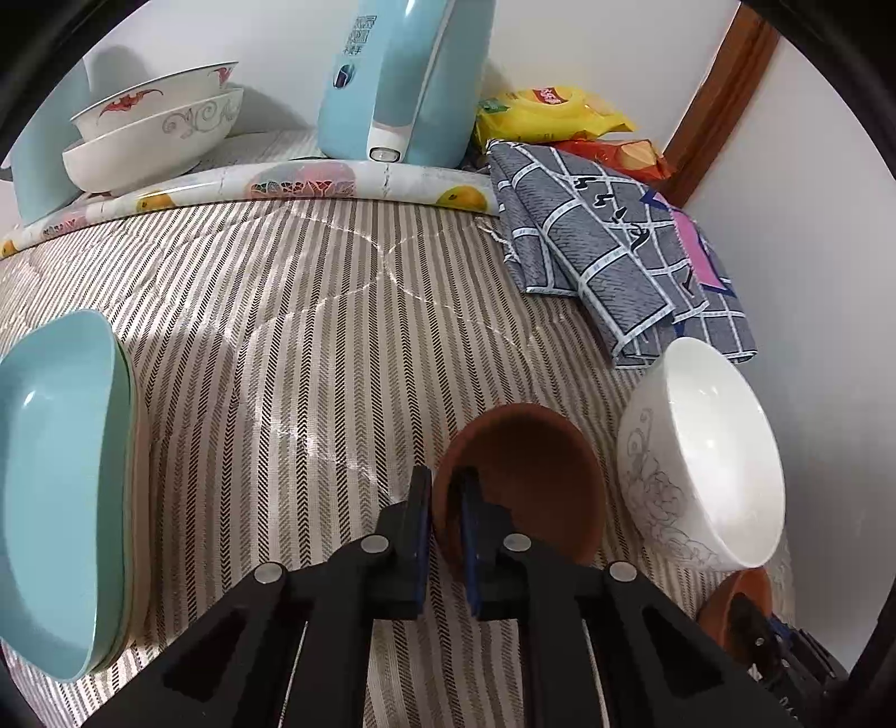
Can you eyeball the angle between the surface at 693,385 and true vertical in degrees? 39
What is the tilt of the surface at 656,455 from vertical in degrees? 8
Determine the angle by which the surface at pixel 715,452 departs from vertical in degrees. 49
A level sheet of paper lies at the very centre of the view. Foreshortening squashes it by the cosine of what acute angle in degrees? 38
